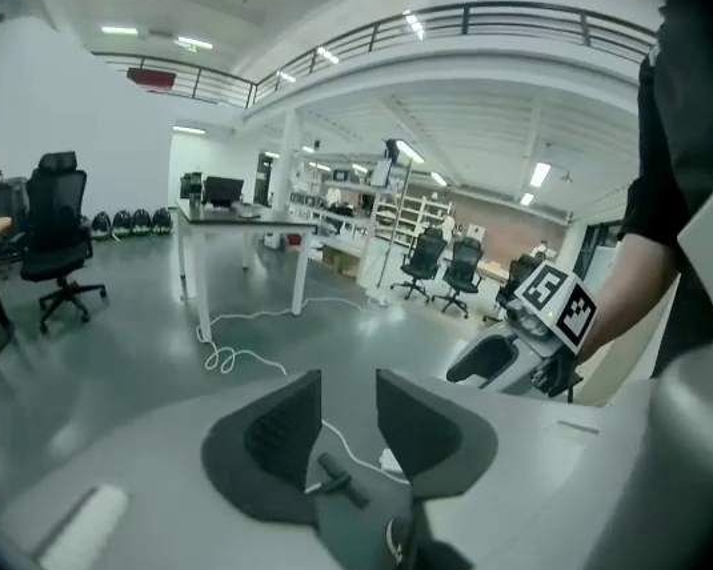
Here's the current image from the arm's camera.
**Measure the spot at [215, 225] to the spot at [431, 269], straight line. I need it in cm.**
310.8 centimeters or so.

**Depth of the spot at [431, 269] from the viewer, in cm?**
About 326.3 centimeters from the camera.

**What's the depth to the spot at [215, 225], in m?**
About 0.855 meters from the camera.

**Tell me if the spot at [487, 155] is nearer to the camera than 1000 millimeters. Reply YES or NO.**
NO

